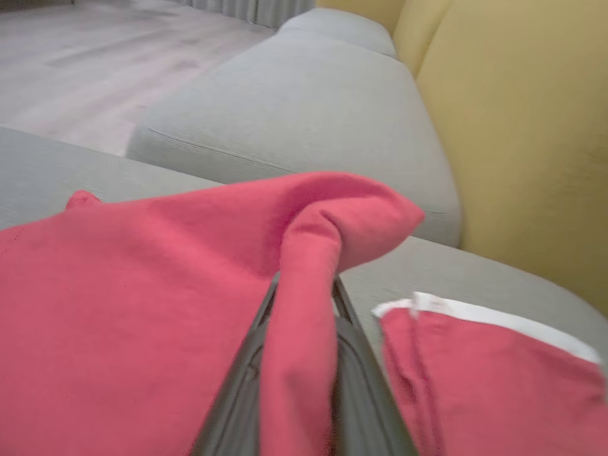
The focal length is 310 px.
<question>Which of the spot at pixel [261, 58] and the spot at pixel [360, 204] is the camera farther from?</question>
<answer>spot at pixel [261, 58]</answer>
<question>Report the depth value at the spot at pixel [432, 428]. I need it in cm.</question>
<answer>14.6</answer>
<question>distance from the spot at pixel [77, 97] to the spot at pixel [567, 67]? I need it in cm.</question>
<answer>148.6</answer>
<question>From where the camera stands, is the spot at pixel [567, 67] or the spot at pixel [77, 97] closer?</question>
<answer>spot at pixel [567, 67]</answer>
<question>I'd like the distance from the camera to the spot at pixel [576, 321]. I need it in cm.</question>
<answer>31.1</answer>
<question>Find the depth of the spot at pixel [453, 276]. I need it in cm.</question>
<answer>30.8</answer>
